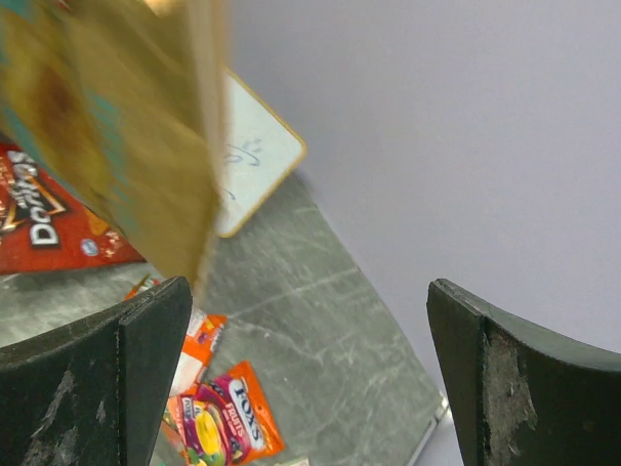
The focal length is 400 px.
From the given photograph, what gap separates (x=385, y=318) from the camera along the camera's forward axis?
2.701ft

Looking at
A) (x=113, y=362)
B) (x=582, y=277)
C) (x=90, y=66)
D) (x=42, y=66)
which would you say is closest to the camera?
(x=113, y=362)

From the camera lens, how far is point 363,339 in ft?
2.531

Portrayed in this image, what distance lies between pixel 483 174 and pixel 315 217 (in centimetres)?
34.4

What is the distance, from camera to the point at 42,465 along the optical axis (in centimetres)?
7.4

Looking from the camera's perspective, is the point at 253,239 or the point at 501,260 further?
the point at 253,239

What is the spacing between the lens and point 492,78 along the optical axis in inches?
20.67

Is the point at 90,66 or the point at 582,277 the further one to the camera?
the point at 582,277

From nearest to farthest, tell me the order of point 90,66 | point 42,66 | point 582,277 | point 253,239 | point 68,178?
point 90,66 → point 42,66 → point 68,178 → point 582,277 → point 253,239

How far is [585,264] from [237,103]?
57.1 cm

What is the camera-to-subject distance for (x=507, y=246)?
1.990 feet

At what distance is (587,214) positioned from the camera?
0.515 meters

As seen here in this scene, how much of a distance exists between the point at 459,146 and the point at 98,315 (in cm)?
58.4

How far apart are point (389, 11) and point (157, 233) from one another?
0.535m

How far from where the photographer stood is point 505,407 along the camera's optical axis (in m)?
0.087

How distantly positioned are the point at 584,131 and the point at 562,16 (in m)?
0.137

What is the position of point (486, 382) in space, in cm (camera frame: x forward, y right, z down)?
(9.7, 4.4, 3.7)

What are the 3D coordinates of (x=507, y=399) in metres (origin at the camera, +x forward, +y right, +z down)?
(0.087, 0.044, 0.037)

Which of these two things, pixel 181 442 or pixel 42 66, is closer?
pixel 42 66

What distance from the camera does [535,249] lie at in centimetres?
58.0

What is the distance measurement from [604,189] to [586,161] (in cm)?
4.3

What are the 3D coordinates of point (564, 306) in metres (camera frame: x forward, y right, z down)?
(0.586, 0.380, 0.111)

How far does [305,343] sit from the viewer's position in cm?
70.0
